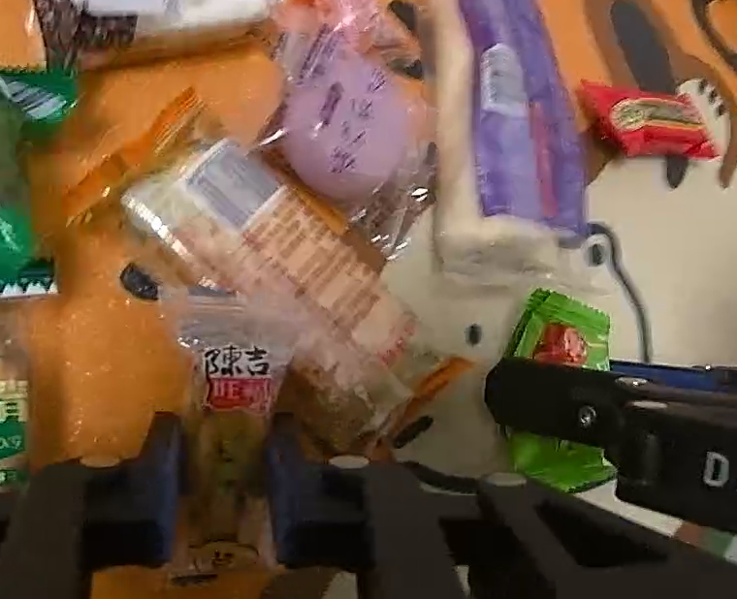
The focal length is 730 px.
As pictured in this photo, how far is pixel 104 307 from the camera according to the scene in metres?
0.176

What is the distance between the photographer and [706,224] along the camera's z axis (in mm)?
295

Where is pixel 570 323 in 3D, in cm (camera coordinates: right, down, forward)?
(6.0, 0.7, 20.7)

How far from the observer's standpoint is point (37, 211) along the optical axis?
0.570 feet

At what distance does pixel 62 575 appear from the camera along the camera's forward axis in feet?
0.228

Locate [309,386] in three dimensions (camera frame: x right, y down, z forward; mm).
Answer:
(-14, 21, 171)

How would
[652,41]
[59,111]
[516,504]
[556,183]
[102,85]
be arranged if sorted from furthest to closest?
[652,41]
[556,183]
[102,85]
[59,111]
[516,504]

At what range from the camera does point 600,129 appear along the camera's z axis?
0.899 ft

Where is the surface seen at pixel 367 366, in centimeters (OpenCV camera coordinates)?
(0.0, 1.7, 17.9)

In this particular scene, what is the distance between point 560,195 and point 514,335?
45 mm

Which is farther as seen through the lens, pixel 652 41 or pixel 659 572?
pixel 652 41

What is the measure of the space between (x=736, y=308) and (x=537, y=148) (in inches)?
5.74

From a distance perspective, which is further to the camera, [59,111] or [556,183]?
[556,183]

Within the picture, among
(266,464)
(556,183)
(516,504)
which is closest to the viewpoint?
(516,504)

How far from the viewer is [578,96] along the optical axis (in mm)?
274

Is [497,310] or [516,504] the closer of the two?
[516,504]

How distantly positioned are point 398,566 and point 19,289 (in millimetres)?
118

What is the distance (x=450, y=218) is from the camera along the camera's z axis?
0.208m

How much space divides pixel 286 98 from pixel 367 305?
0.059 meters

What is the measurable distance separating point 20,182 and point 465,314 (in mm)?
136

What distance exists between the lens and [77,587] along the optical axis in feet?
0.222

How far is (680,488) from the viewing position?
0.408 feet
